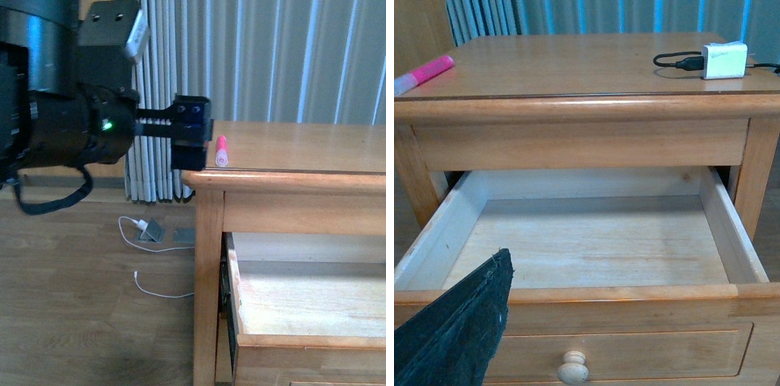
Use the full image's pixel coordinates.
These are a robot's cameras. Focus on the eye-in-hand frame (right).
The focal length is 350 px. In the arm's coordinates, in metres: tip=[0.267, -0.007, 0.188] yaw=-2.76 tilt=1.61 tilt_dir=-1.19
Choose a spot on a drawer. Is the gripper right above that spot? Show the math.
Drawer: at (602, 296)
Spot straight below the gripper: (647, 375)
Offset right in the image ≈ -0.026 m
Offset up in the image ≈ 0.108 m
Image right, in the arm's axes = (cos(yaw), sin(yaw)) = (cos(-2.76), sin(-2.76)) = (-0.928, -0.372)
Image up, in the arm's axes = (-sin(yaw), cos(yaw)) = (0.372, -0.928)
Move = offset right * image right + offset up * image up = -0.026 * (-0.928, -0.372) + 0.108 * (0.372, -0.928) = (0.064, -0.091) m
Goal = tip + move = (0.267, -0.007) + (0.064, -0.091) = (0.331, -0.098) m
Length of the move = sqrt(0.064^2 + (-0.091)^2) = 0.111 m
Lined up (within 0.02 m)? 0.111 >= 0.02, so no
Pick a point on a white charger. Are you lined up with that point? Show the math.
White charger: at (727, 60)
Spot straight below the gripper: (647, 375)
Offset right in the image ≈ 0.115 m
Offset up in the image ≈ 0.342 m
Image right, in the arm's axes = (cos(yaw), sin(yaw)) = (cos(-2.76), sin(-2.76)) = (-0.928, -0.372)
Image up, in the arm's axes = (-sin(yaw), cos(yaw)) = (0.372, -0.928)
Move = offset right * image right + offset up * image up = 0.115 * (-0.928, -0.372) + 0.342 * (0.372, -0.928) = (0.021, -0.360) m
Goal = tip + move = (0.267, -0.007) + (0.021, -0.360) = (0.288, -0.367) m
Length of the move = sqrt(0.021^2 + (-0.360)^2) = 0.361 m
Lined up (within 0.02 m)? 0.361 >= 0.02, so no
